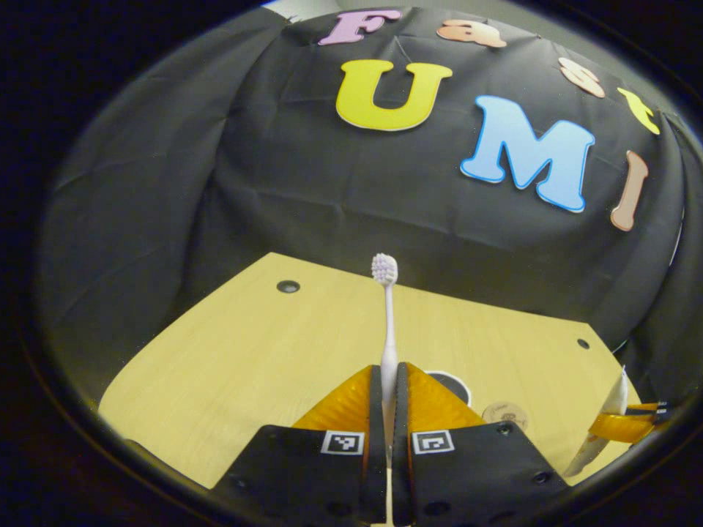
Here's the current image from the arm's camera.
How far back is the surface at x=428, y=263 relative to the surface at x=476, y=324, as seen by the camera? Give it in mm. Digits only.
=> 111
Could you estimate how far the surface at x=548, y=367 is from the camera? Give it in mm. Digits only.
=> 349
Measure the surface at x=214, y=140 to the surface at x=388, y=136, straight line. Give it in mm. Digits only.
=> 637
